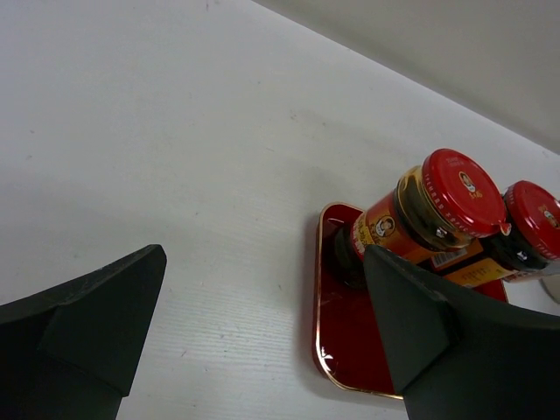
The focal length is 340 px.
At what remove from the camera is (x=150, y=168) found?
0.289 metres

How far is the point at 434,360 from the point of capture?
86mm

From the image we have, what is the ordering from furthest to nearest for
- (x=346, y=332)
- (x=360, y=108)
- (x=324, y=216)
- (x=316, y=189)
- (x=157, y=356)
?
(x=360, y=108) → (x=316, y=189) → (x=324, y=216) → (x=346, y=332) → (x=157, y=356)

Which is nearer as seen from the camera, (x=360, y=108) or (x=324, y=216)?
(x=324, y=216)

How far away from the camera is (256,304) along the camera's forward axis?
0.271 meters

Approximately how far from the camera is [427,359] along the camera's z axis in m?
0.090

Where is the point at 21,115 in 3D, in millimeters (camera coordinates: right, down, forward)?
(-197, -78, 264)

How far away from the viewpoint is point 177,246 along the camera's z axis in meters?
0.266

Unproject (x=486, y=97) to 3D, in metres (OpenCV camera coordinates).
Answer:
(0.395, -0.217, 0.625)

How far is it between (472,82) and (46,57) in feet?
2.098

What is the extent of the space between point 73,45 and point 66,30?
2.1 cm

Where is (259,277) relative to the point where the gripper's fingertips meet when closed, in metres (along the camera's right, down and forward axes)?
(-0.007, 0.035, 0.134)

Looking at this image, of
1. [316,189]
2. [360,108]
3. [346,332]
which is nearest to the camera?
[346,332]

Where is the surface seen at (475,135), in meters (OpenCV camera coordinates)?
(0.348, -0.137, 0.582)

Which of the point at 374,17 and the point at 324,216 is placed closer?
the point at 324,216

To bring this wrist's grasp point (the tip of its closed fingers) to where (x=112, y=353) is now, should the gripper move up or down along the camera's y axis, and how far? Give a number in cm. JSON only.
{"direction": "down", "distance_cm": 2.6}

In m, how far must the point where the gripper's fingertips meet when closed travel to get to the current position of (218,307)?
0.125

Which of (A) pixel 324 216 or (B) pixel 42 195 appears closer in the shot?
(B) pixel 42 195

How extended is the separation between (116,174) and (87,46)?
0.147 metres

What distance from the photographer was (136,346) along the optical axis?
0.121 meters

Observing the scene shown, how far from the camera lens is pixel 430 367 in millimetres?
89

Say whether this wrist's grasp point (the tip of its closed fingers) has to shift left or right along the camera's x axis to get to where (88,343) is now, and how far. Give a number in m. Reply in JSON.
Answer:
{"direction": "left", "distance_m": 0.045}

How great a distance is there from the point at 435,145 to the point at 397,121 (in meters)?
0.070

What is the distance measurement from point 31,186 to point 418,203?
0.269 metres

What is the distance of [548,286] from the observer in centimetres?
44.4

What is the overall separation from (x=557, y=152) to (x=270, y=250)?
741 millimetres

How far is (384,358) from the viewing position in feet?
0.956
